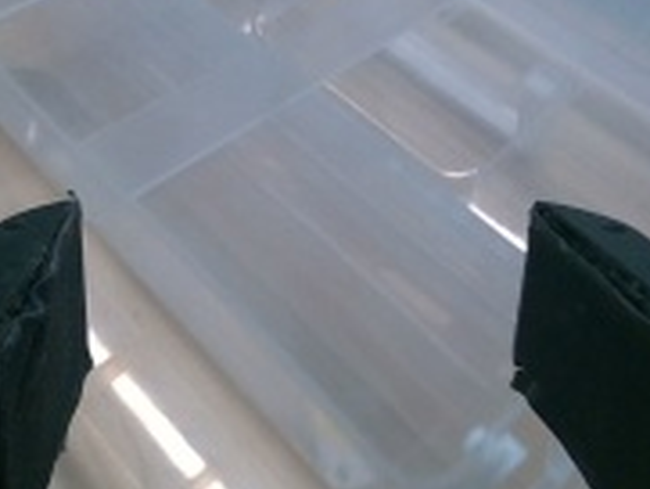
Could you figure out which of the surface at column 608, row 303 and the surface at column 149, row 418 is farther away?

The surface at column 149, row 418.

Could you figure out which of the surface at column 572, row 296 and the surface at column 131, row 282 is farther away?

The surface at column 131, row 282.

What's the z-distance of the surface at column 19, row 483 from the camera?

7.2 centimetres.

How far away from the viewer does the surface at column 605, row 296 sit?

8.7 centimetres.

